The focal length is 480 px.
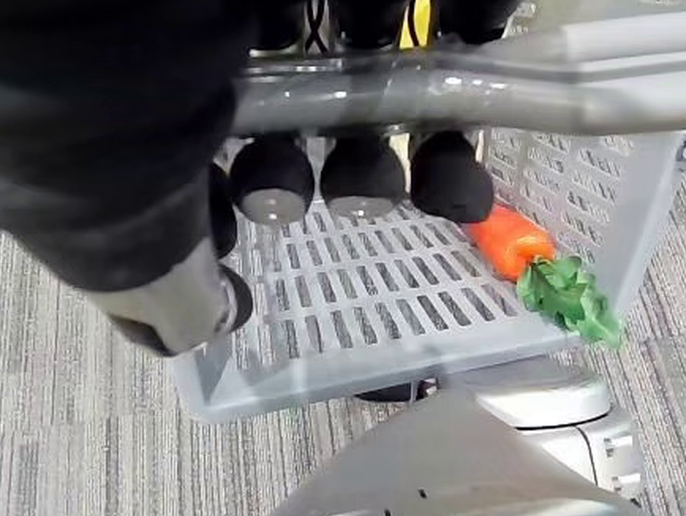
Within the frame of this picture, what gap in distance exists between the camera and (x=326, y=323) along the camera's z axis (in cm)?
26.8

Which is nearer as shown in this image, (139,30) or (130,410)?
(139,30)

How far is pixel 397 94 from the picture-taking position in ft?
0.29

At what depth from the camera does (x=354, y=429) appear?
0.61 meters

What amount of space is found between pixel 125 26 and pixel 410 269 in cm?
27.0

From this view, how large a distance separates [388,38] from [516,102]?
0.03 meters

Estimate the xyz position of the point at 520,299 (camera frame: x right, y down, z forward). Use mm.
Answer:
(99, 23, 290)

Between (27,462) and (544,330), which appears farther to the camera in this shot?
(27,462)

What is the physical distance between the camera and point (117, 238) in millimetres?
63

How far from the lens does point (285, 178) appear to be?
100 millimetres

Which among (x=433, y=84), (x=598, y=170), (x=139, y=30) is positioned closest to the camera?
(x=139, y=30)

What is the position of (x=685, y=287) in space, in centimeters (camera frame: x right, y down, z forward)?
(40.4, 3.3, 63.2)

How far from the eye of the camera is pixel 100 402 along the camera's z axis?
2.044 feet

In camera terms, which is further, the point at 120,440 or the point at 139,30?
the point at 120,440

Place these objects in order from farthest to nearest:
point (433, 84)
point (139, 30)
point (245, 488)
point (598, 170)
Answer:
1. point (245, 488)
2. point (598, 170)
3. point (433, 84)
4. point (139, 30)

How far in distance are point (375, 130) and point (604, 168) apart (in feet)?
0.71

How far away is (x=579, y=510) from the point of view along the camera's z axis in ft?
0.46

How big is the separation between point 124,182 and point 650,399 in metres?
0.68

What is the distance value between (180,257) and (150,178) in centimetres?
1.7

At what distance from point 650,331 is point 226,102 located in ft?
2.23

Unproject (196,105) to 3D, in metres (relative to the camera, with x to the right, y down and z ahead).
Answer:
(-0.018, -0.019, 0.057)

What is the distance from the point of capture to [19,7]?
3.9 centimetres

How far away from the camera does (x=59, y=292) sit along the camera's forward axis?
2.191 feet
